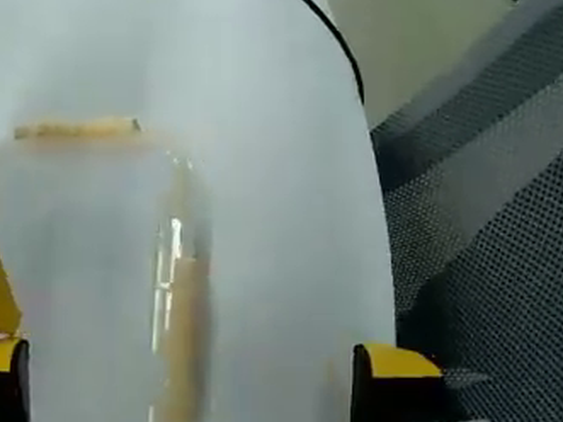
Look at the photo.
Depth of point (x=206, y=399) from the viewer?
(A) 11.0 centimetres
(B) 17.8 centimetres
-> (B) 17.8 centimetres
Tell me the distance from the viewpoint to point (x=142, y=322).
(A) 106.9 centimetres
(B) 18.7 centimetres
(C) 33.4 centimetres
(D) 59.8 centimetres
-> (B) 18.7 centimetres
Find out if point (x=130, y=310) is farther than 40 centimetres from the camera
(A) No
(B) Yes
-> (A) No
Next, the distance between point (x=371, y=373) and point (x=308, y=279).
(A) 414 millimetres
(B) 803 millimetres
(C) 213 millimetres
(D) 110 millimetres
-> (D) 110 millimetres
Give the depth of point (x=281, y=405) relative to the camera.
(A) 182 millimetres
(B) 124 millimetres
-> (A) 182 millimetres
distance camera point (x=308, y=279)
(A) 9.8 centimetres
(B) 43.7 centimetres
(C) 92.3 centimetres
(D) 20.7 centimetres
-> (D) 20.7 centimetres
